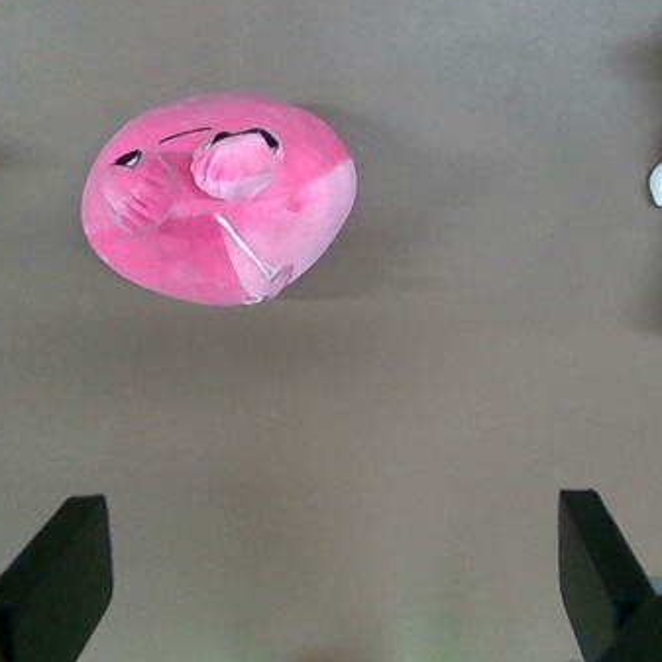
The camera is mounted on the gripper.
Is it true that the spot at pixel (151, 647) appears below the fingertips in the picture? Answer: Yes
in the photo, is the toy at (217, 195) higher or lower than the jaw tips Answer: Higher
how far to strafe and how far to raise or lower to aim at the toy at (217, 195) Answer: 82 mm to the left and 47 mm up
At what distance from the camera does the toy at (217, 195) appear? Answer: Around 429 mm
